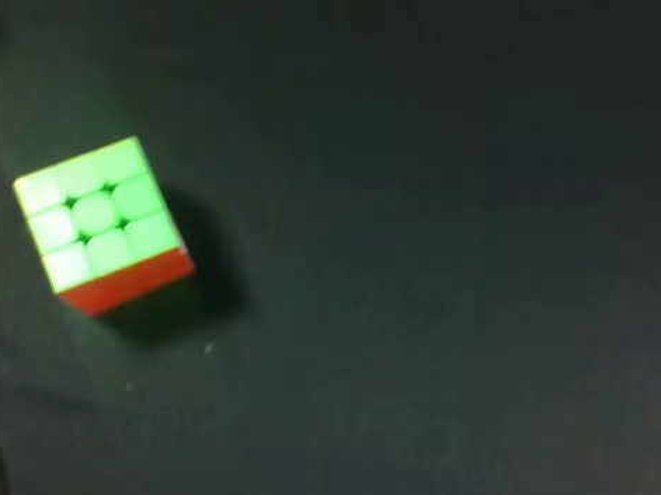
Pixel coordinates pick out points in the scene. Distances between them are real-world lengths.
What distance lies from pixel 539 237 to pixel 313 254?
0.119 metres

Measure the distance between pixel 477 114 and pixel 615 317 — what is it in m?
0.129

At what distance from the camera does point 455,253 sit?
1.453 ft

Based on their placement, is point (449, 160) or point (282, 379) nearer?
point (282, 379)

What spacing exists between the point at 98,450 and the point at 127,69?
0.656ft

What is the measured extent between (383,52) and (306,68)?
4.4 centimetres

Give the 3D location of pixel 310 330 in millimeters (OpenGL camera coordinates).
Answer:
(-10, -41, -424)

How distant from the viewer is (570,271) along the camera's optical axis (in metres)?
0.445

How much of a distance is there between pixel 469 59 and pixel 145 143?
18.4 centimetres

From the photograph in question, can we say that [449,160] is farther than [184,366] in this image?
Yes

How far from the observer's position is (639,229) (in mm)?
456

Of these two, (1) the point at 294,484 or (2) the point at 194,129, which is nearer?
(1) the point at 294,484

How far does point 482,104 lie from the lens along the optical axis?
0.471 meters

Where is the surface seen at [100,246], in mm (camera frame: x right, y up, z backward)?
(-101, 1, -374)

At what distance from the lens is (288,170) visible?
1.473ft

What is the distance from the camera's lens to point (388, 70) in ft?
1.549

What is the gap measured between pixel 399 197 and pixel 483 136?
0.059 metres

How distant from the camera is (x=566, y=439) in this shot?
1.375ft

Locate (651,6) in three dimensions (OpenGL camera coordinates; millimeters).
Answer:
(184, 139, -500)

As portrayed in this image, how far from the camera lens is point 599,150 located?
0.468m

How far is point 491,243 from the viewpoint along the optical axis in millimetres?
446
